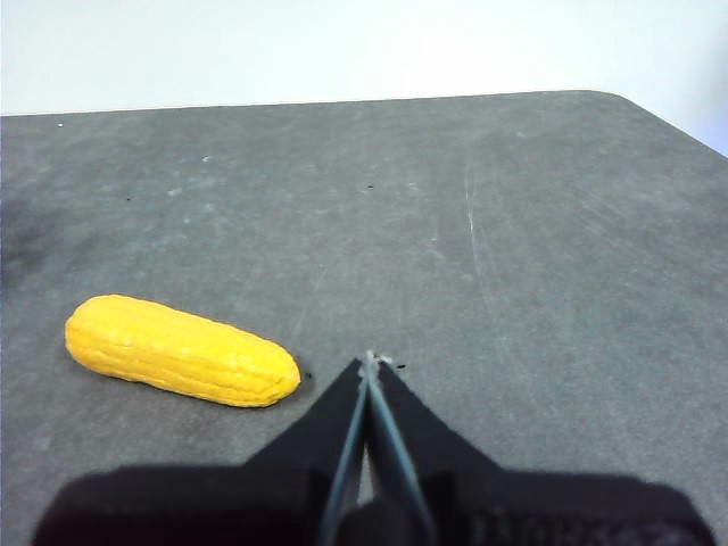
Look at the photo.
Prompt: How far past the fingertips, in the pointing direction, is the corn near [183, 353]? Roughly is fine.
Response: 11 cm

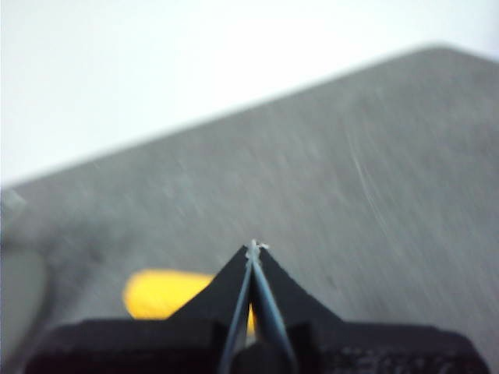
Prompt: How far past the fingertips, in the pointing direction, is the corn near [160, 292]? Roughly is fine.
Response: 14 cm

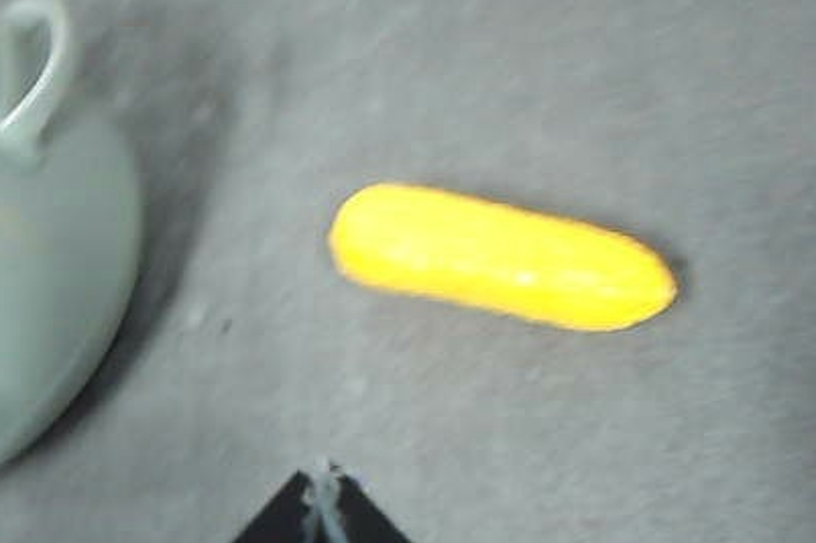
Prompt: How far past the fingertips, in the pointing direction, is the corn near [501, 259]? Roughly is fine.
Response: 21 cm

